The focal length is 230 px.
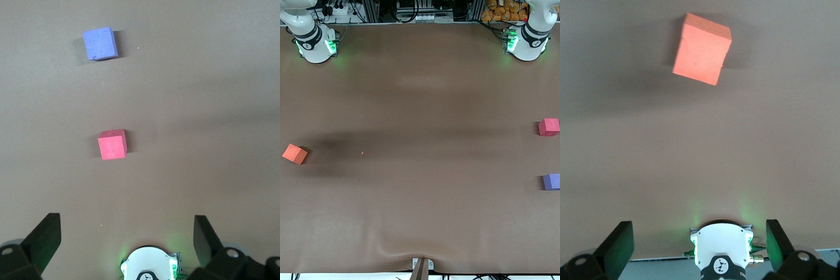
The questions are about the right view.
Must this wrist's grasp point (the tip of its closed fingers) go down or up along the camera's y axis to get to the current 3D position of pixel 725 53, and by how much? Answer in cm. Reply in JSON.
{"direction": "up", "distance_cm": 16.7}

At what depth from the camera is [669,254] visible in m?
0.816

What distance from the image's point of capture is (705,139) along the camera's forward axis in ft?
1.456

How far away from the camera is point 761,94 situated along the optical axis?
0.373m

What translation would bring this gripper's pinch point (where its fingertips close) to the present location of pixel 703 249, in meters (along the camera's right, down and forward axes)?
(0.010, 0.238, 0.444)

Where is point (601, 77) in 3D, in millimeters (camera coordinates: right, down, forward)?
(-156, -100, 369)

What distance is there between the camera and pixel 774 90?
365mm

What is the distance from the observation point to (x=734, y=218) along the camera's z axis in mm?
631

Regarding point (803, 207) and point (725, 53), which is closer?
point (725, 53)

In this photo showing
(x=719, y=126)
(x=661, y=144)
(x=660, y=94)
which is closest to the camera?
(x=660, y=94)

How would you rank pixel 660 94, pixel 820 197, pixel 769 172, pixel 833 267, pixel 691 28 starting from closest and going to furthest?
1. pixel 833 267
2. pixel 691 28
3. pixel 660 94
4. pixel 769 172
5. pixel 820 197

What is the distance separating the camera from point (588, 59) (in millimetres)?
351

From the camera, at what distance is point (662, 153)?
47.5cm

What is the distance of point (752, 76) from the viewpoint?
0.353 meters

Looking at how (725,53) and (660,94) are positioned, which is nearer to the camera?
(725,53)

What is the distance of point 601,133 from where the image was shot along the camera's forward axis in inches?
17.63

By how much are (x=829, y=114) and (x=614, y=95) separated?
0.378 meters

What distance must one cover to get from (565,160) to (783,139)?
0.462 metres

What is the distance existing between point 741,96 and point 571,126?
0.321m

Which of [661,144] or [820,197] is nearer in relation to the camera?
[661,144]

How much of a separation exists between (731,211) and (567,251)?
0.628 metres

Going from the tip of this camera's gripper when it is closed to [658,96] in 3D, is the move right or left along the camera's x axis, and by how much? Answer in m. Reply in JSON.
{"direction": "left", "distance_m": 0.070}

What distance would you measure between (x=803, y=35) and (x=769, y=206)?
1.419 ft

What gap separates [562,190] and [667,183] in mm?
267

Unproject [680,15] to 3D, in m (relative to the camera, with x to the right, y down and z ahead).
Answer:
(-0.026, -0.167, 0.305)

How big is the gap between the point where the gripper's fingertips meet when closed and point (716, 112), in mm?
263

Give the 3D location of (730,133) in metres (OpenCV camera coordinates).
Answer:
(0.058, -0.013, 0.430)
